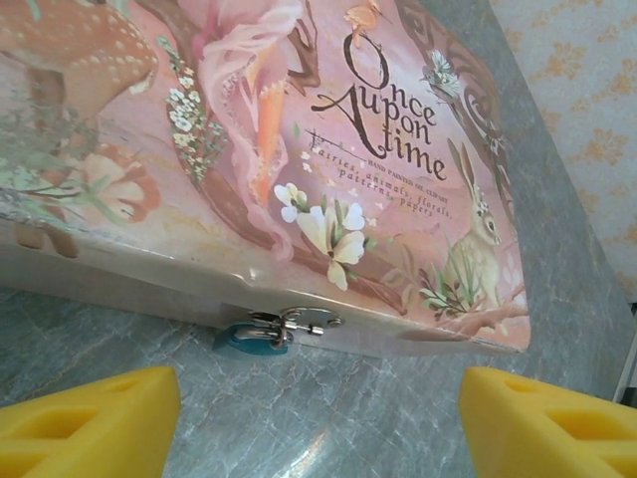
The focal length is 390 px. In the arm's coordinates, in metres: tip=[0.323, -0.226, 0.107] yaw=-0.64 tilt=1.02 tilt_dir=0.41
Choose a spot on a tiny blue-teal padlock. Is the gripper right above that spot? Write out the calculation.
Tiny blue-teal padlock: pixel (250, 338)
Where the gripper would land: (293, 386)
Gap right in the picture ~ 0.010 m, after correcting for the viewing angle (in raw pixels, the point is left of the landing spot)
Gap up in the picture ~ 0.017 m
Picture right, in the arm's axes = (cos(yaw), sin(yaw)) = (cos(-0.64), sin(-0.64)) = (0.802, -0.597)
Picture up, in the arm's axes = (-sin(yaw), cos(yaw)) = (0.597, 0.802)
Move = gap right * picture right + gap up * picture up = 0.010 * (0.802, -0.597) + 0.017 * (0.597, 0.802) = (0.018, 0.008) m
Target = tip + move = (0.323, -0.226) + (0.018, 0.008) = (0.341, -0.218) m
Distance to move = sqrt(0.018**2 + 0.008**2) = 0.01970 m
Lined up (within 0.02 m)? 0.01970 < 0.02, so yes
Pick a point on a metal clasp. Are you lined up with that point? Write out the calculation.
Metal clasp: pixel (301, 321)
Where the gripper would land: (293, 386)
Gap right in the picture ~ 0.011 m
Gap up in the picture ~ 0.019 m
Picture right, in the arm's axes = (cos(yaw), sin(yaw)) = (cos(-0.64), sin(-0.64)) = (0.802, -0.597)
Picture up, in the arm's axes = (-sin(yaw), cos(yaw)) = (0.597, 0.802)
Move = gap right * picture right + gap up * picture up = 0.011 * (0.802, -0.597) + 0.019 * (0.597, 0.802) = (0.020, 0.009) m
Target = tip + move = (0.323, -0.226) + (0.020, 0.009) = (0.343, -0.217) m
Distance to move = sqrt(0.020**2 + 0.009**2) = 0.022 m
Lined up (within 0.02 m)? 0.022 >= 0.02, so no
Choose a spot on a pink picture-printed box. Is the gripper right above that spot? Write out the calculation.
Pink picture-printed box: pixel (300, 149)
Where the gripper would land: (293, 386)
Gap right in the picture ~ 0.001 m
Gap up in the picture ~ 0.072 m
Picture right, in the arm's axes = (cos(yaw), sin(yaw)) = (cos(-0.64), sin(-0.64)) = (0.802, -0.597)
Picture up, in the arm's axes = (-sin(yaw), cos(yaw)) = (0.597, 0.802)
Move = gap right * picture right + gap up * picture up = 0.001 * (0.802, -0.597) + 0.072 * (0.597, 0.802) = (0.044, 0.057) m
Target = tip + move = (0.323, -0.226) + (0.044, 0.057) = (0.367, -0.169) m
Distance to move = sqrt(0.044**2 + 0.057**2) = 0.072 m
Lined up (within 0.02 m)? 0.072 >= 0.02, so no
